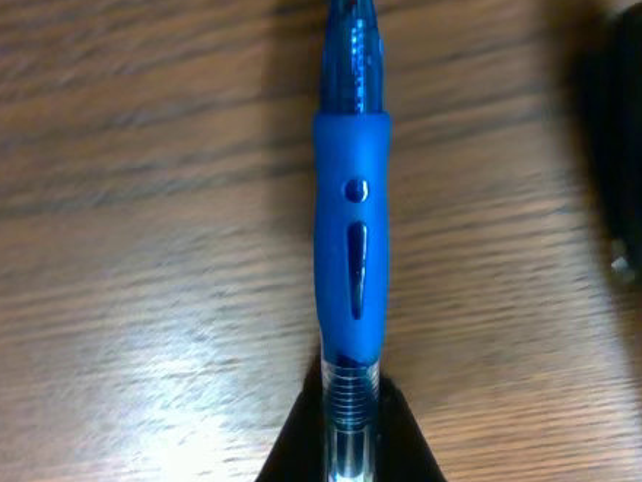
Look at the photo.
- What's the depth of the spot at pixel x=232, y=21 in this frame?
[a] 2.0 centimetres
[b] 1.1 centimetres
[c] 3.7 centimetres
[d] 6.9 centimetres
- [d] 6.9 centimetres
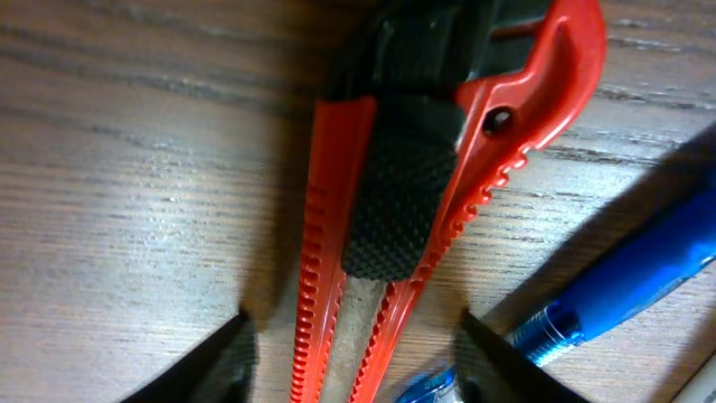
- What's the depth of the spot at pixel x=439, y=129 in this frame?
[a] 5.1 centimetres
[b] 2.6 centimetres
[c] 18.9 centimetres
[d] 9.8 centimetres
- [a] 5.1 centimetres
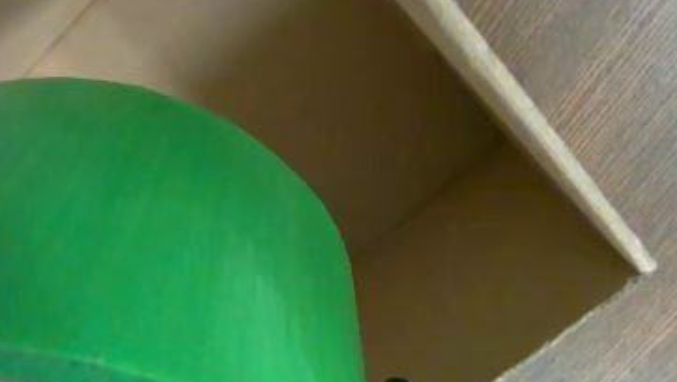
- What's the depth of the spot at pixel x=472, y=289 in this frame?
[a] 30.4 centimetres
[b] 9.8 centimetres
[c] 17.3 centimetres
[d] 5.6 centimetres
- [c] 17.3 centimetres
